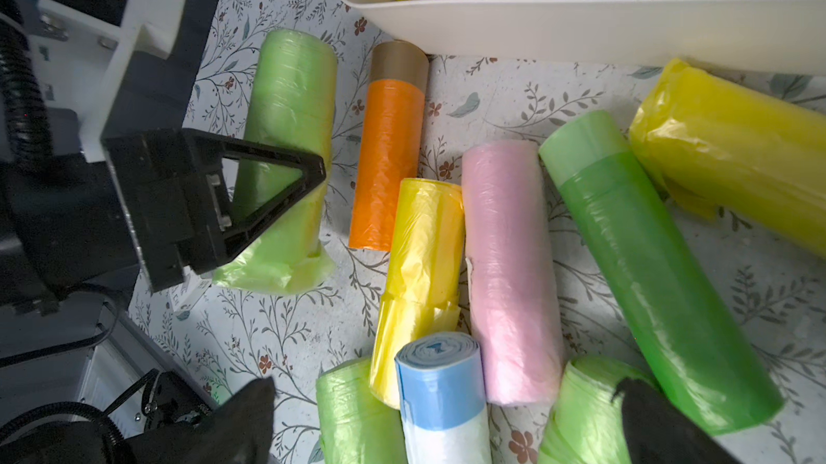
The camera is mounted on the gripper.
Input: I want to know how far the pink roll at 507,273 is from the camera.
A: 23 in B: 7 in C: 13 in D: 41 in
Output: B
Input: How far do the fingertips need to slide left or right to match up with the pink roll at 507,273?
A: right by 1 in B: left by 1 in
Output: A
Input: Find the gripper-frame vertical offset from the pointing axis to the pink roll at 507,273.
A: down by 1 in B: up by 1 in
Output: A
